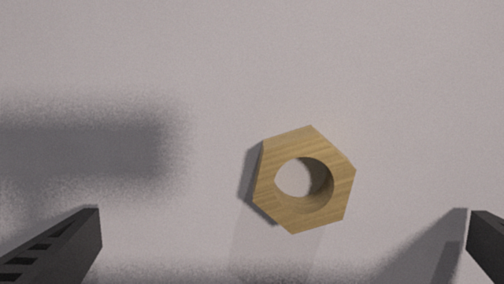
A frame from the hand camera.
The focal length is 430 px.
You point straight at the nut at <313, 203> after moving 8 mm to the right and 8 mm up.
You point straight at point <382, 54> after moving 27 mm to the right and 50 mm up.
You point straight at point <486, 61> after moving 57 mm to the right and 48 mm up.
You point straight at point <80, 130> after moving 61 mm to the left and 28 mm up.
